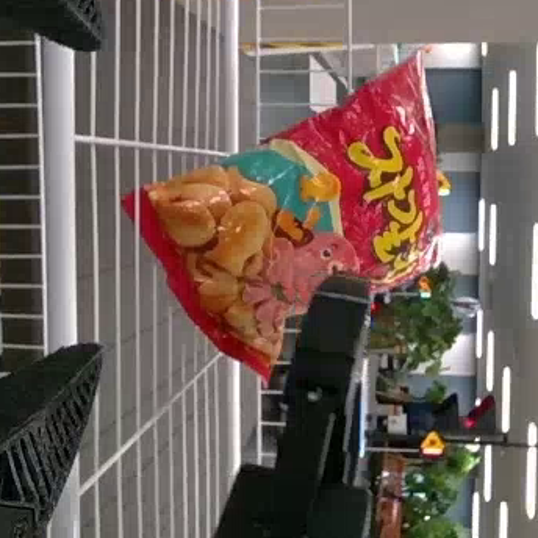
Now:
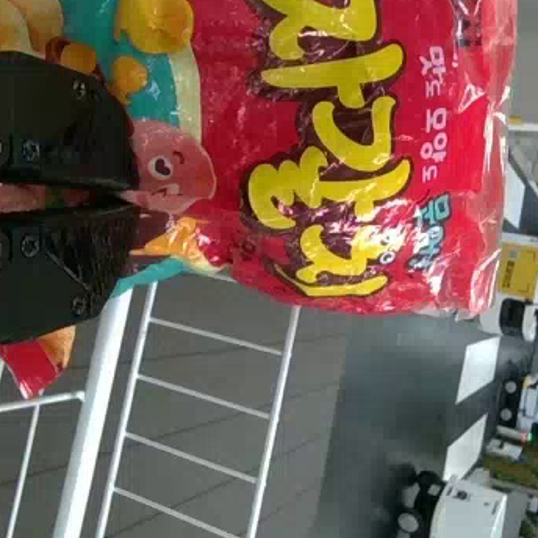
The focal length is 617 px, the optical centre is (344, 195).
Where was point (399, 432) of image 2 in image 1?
hidden
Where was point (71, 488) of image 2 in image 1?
[231, 399]
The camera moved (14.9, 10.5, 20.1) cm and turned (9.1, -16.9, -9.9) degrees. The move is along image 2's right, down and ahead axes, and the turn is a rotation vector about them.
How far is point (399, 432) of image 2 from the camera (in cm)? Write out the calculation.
In image 1: hidden, so can't triangulate
Depth ≈ 423.8 cm
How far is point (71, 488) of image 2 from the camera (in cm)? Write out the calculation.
In image 1: (231, 399)
Lens distortion: small
With the camera's turn undone = (231, 399) rotated by (-9.1, 16.9, 9.9) degrees = (369, 501)
Parallax in x = 369 − 71 = 298 px
Pixels from centre = 369 − 344 = 25 px
Depth = (focal length × move right − pixels from centre × move ahead) ÷ parallax = (617 × 14.9 − 25 × 20.1) ÷ 298 = (9193.3 − 502.5) ÷ 298 = 8690.8 ÷ 298 = 29.2 cm
